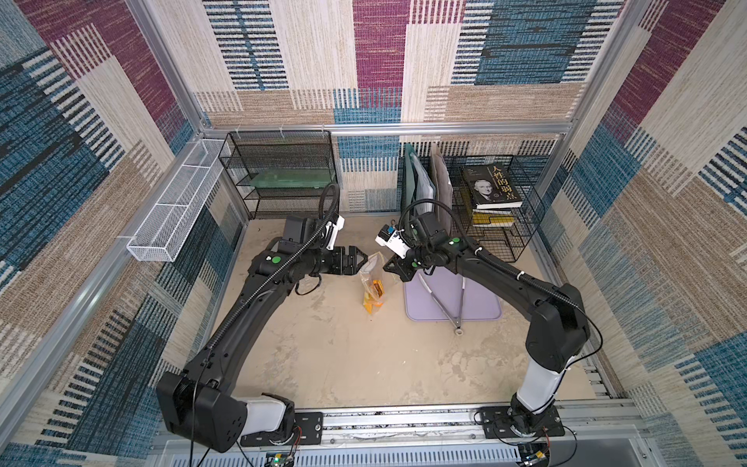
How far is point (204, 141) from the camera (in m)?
0.938
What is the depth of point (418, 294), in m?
0.982
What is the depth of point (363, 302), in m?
0.935
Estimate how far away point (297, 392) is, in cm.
81.6
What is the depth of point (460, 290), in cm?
98.2
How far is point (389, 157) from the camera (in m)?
1.076
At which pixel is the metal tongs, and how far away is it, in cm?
(458, 332), 89.1 cm
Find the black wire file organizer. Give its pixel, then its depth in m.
(504, 199), 0.954 m
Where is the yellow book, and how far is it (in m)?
(488, 218), 0.923 m
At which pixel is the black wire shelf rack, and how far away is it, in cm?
(275, 171), 108.4 cm
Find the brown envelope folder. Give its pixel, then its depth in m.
(442, 197), 1.024 m
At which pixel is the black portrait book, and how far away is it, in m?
(491, 187), 0.997 m
